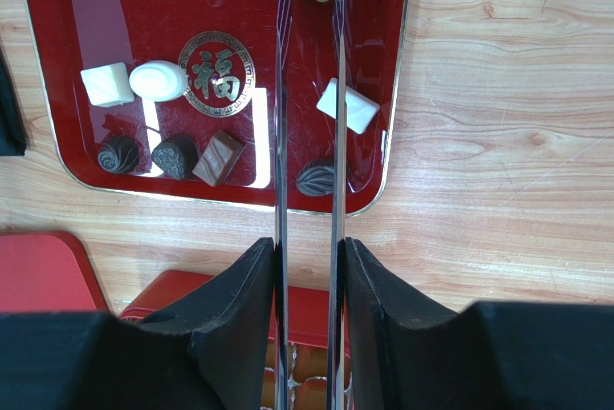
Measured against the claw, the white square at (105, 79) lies left.
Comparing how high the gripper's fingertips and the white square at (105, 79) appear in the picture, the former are lower.
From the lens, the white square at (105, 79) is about 25 centimetres away.
